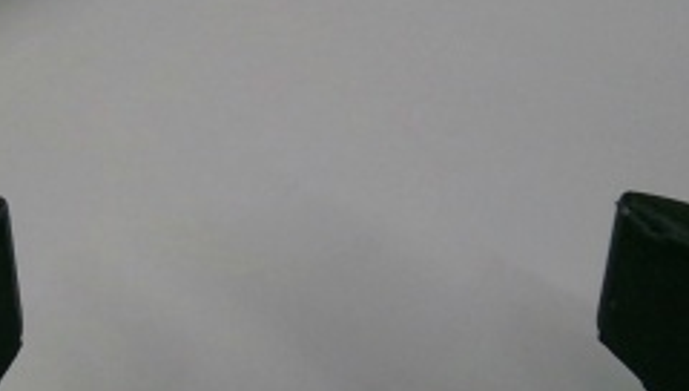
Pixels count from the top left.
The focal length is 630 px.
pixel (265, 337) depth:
14.3 cm
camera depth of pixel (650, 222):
8.9 cm
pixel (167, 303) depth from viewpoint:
14.6 cm
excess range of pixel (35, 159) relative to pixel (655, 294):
8.9 cm
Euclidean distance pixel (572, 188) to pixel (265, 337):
9.3 cm
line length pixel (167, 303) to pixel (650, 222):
10.3 cm
